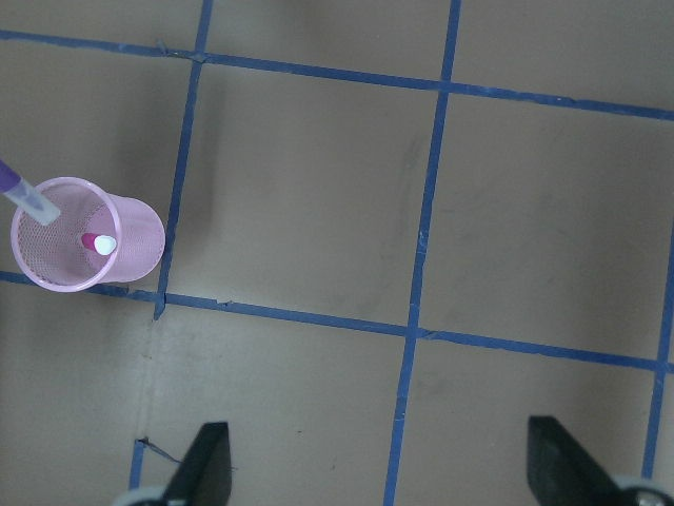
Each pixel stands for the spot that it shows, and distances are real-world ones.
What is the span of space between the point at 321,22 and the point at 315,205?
17.8 centimetres

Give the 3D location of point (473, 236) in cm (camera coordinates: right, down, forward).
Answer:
(13.0, -1.7, 47.2)

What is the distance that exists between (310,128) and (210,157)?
4.03 inches

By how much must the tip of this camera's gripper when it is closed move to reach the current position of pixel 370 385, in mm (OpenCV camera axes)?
(19, 69, 314)

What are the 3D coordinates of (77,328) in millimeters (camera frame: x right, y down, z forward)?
(-258, 73, 484)

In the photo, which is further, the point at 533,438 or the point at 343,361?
the point at 343,361

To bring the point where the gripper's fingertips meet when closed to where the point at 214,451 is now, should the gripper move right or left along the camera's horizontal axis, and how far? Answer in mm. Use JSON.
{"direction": "left", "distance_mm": 45}

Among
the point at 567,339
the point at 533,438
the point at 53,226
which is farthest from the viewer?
the point at 567,339

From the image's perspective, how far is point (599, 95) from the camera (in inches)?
18.42

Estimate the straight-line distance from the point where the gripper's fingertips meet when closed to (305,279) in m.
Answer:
0.321

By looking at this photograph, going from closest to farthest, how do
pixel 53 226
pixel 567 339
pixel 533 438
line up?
pixel 533 438
pixel 53 226
pixel 567 339

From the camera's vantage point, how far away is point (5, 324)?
0.486 m

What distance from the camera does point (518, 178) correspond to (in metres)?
0.471

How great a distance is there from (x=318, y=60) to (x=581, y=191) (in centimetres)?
28.4

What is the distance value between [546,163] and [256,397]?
36.0 centimetres

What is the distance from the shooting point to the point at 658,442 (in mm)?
465

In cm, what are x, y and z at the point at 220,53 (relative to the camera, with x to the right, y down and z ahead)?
(-11.6, -19.8, 48.0)

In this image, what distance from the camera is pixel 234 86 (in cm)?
47.9

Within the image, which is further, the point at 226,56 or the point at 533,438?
the point at 226,56

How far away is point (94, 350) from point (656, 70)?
610mm

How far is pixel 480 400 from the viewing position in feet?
1.546

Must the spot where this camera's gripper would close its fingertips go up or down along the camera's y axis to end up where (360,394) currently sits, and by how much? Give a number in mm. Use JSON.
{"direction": "down", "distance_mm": 78}

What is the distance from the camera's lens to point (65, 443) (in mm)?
484

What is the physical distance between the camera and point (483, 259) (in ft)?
1.548

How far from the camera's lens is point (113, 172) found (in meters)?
0.483

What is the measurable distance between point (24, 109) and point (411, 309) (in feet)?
1.418
